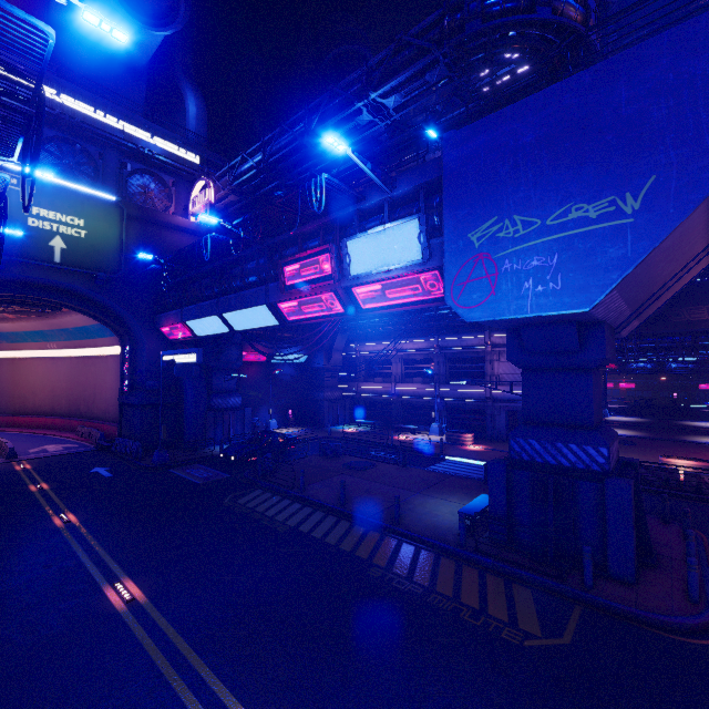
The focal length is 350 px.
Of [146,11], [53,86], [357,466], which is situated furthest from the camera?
[146,11]

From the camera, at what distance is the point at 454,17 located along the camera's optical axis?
16.8 meters

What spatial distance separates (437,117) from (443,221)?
19.7 meters

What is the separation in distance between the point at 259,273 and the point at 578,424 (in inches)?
623

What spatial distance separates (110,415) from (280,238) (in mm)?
27551

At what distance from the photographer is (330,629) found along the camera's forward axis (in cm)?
834

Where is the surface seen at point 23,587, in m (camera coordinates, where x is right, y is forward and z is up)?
(-9.32, 9.99, -6.57)

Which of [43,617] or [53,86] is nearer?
[43,617]

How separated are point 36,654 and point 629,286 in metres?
16.6

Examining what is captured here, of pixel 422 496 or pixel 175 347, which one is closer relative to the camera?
pixel 422 496

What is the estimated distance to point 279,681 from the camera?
6.94 metres

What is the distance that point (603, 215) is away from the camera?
338 inches

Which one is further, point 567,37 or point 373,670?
point 567,37

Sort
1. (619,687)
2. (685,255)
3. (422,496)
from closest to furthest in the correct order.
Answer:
(619,687) → (685,255) → (422,496)

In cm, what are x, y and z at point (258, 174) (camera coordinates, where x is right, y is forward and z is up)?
(-775, 2867, 1456)

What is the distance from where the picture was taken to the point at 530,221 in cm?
967

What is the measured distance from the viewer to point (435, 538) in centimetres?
1245

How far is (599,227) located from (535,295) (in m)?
2.06

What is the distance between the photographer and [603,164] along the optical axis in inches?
339

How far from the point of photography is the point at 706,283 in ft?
92.3

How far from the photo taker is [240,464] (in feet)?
76.3

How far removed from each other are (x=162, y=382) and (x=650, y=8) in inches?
1155

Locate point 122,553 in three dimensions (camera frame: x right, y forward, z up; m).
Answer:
(-7.78, 11.88, -6.67)
